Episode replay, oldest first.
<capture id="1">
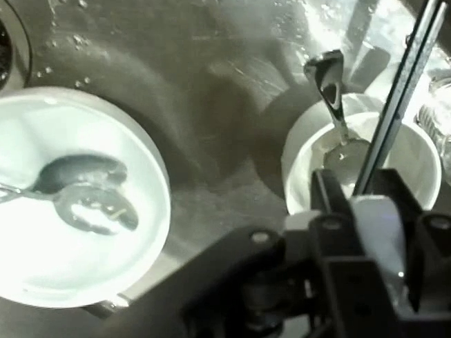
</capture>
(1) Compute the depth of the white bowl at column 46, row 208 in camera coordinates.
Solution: roughly 15.5 inches
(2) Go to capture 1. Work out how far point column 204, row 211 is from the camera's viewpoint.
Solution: roughly 17.6 inches
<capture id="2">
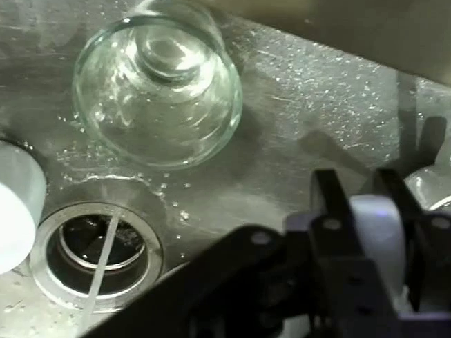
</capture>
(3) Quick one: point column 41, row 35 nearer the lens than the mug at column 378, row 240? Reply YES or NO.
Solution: NO
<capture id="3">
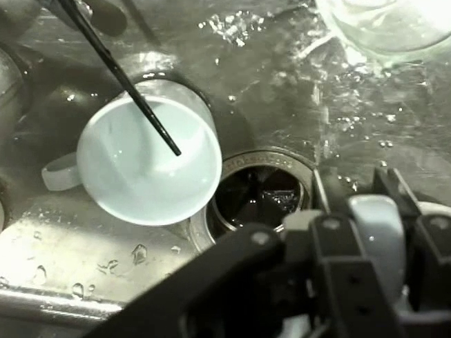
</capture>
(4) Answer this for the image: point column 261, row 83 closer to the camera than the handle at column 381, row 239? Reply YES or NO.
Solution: NO
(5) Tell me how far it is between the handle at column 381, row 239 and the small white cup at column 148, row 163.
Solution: roughly 8.3 inches
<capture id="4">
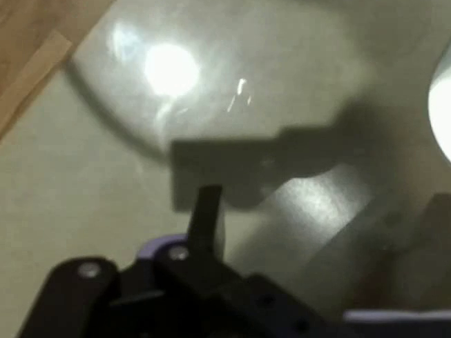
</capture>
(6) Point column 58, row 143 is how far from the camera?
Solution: roughly 7.3 inches
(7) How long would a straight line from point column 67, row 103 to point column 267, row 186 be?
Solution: roughly 3.0 inches
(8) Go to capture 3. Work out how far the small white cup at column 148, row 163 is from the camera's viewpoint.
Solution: roughly 12.7 inches
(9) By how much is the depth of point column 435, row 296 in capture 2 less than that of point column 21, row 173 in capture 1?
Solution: 10.3 inches
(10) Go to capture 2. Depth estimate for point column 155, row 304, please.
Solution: roughly 3.9 inches
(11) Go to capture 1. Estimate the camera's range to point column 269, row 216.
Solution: roughly 17.7 inches
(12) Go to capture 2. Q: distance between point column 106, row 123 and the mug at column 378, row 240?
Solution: roughly 7.8 inches
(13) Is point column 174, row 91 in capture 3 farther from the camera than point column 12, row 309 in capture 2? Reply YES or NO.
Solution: NO
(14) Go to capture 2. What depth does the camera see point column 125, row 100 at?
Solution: roughly 12.7 inches
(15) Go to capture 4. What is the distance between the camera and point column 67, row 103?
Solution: roughly 7.2 inches
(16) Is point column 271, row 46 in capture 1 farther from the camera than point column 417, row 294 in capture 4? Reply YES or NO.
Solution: YES
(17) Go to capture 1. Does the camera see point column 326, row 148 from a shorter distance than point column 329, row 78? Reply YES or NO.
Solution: NO
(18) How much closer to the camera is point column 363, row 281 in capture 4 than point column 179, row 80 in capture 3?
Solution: 6.7 inches
